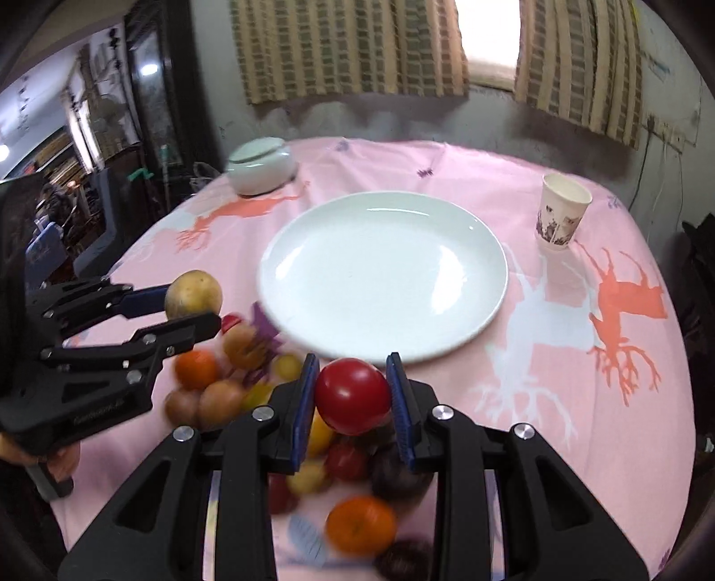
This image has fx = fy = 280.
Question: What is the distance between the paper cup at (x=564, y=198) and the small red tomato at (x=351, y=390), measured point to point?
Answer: Somewhere around 31 centimeters.

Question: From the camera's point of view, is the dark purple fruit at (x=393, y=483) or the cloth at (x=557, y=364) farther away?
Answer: The cloth is further away.

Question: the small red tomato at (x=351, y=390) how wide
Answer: Just about 3 centimeters.

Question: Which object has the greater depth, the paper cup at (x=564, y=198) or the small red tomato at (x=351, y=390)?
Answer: The paper cup, by depth.

